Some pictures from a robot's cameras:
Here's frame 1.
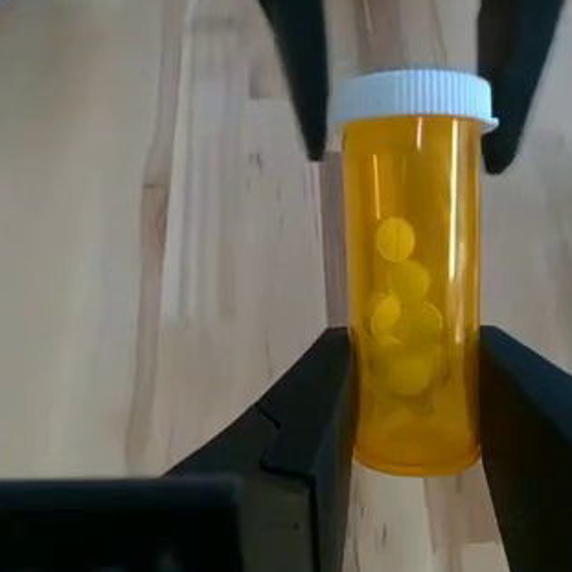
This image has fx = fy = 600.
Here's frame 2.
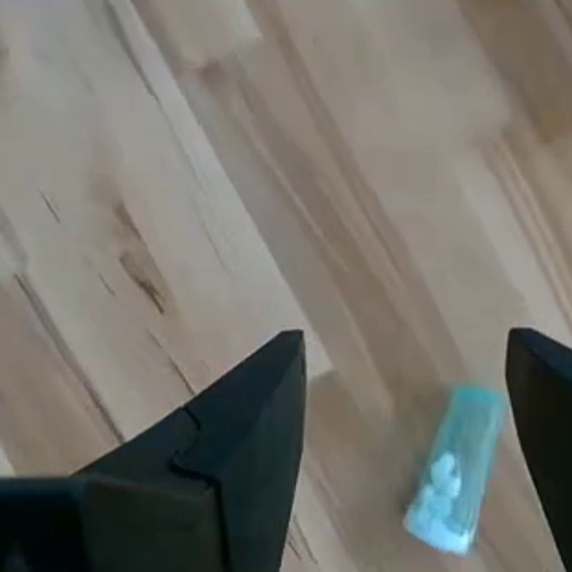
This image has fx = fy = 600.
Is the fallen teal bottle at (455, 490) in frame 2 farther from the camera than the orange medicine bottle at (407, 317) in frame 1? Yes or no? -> yes
